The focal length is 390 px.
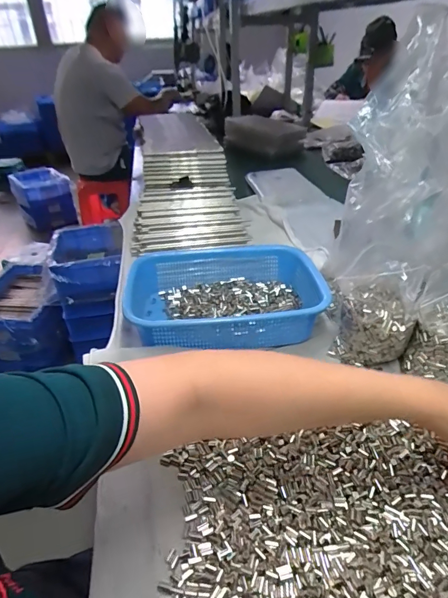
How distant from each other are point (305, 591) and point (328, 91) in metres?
2.129

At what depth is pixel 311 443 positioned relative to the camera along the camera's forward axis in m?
0.413

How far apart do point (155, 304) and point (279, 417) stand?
1.193 feet

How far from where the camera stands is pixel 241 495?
14.68 inches

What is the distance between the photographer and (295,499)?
366 mm

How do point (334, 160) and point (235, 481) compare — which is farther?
point (334, 160)

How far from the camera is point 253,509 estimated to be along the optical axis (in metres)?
0.361

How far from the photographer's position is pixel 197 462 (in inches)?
15.91

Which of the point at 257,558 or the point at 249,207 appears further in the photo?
the point at 249,207

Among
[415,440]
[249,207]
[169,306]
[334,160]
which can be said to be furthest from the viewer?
[334,160]

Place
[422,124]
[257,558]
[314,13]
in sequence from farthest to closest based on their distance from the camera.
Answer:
[314,13] > [422,124] > [257,558]

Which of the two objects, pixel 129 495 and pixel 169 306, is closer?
pixel 129 495

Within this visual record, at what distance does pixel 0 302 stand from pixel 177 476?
120.8 centimetres

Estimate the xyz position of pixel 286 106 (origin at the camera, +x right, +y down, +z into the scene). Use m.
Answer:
(0.279, -0.850, 1.735)

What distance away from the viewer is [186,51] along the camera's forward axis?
214.4 cm

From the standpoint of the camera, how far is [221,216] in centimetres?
84.0

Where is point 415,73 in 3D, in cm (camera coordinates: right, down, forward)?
(23.8, -28.1, 48.8)

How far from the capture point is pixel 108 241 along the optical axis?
1.370 metres

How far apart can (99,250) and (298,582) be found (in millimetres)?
1232

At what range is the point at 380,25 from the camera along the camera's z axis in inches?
66.21

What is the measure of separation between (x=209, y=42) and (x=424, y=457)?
2.778 m

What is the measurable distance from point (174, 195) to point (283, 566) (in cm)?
73.7

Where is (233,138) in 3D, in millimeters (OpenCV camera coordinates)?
(32, -533, 1302)
